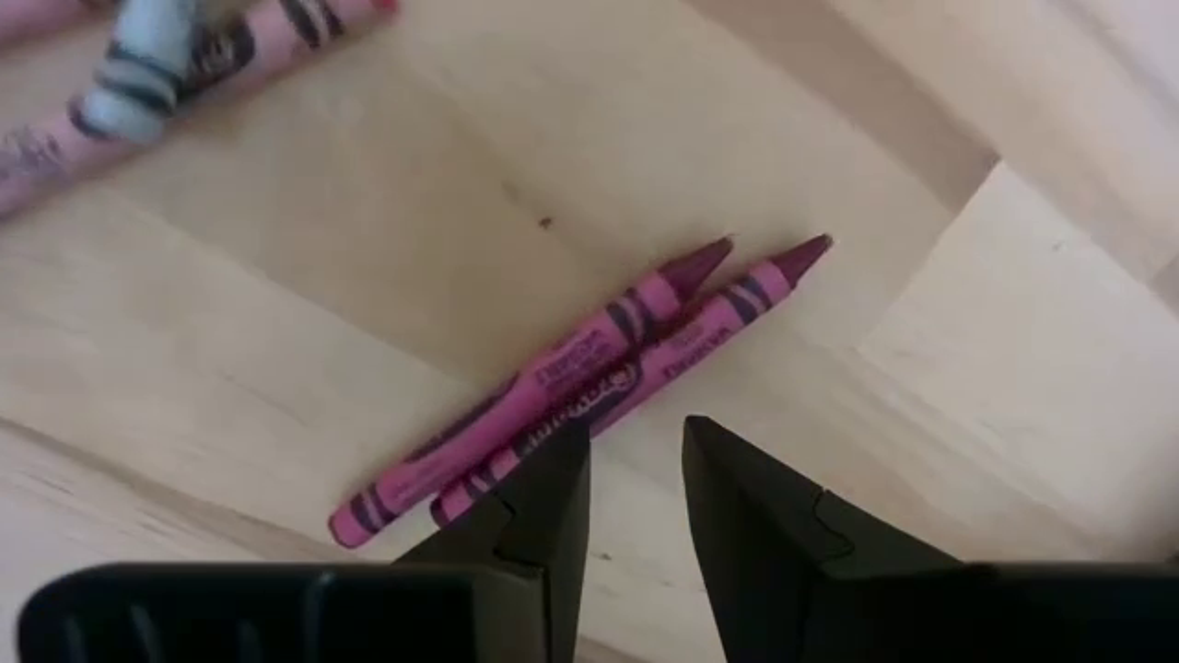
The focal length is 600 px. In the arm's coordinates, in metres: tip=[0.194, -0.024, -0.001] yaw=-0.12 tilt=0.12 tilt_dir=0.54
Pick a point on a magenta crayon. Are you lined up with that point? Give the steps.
Magenta crayon: at (619, 328)
Where the gripper would land: (634, 418)
Offset right in the picture ≈ -0.004 m
Offset up in the picture ≈ 0.019 m
Picture right, in the arm's axes = (cos(yaw), sin(yaw)) = (cos(-0.12), sin(-0.12)) = (0.993, -0.120)
Picture up, in the arm's axes = (-sin(yaw), cos(yaw)) = (0.120, 0.993)
Move = offset right * picture right + offset up * picture up = -0.004 * (0.993, -0.120) + 0.019 * (0.120, 0.993) = (-0.002, 0.019) m
Goal = tip + move = (0.194, -0.024) + (-0.002, 0.019) = (0.192, -0.005) m
Distance to move = sqrt((-0.002)^2 + 0.019^2) = 0.019 m
Lined up (within 0.02 m)? 0.019 < 0.02, so yes
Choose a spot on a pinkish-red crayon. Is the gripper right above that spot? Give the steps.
Pinkish-red crayon: at (56, 150)
Where the gripper would land: (634, 418)
Offset right in the picture ≈ -0.095 m
Offset up in the picture ≈ 0.049 m
Picture right, in the arm's axes = (cos(yaw), sin(yaw)) = (cos(-0.12), sin(-0.12)) = (0.993, -0.120)
Picture up, in the arm's axes = (-sin(yaw), cos(yaw)) = (0.120, 0.993)
Move = offset right * picture right + offset up * picture up = -0.095 * (0.993, -0.120) + 0.049 * (0.120, 0.993) = (-0.088, 0.060) m
Goal = tip + move = (0.194, -0.024) + (-0.088, 0.060) = (0.106, 0.036) m
Distance to move = sqrt((-0.088)^2 + 0.060^2) = 0.107 m
Lined up (within 0.02 m)? 0.107 >= 0.02, so no
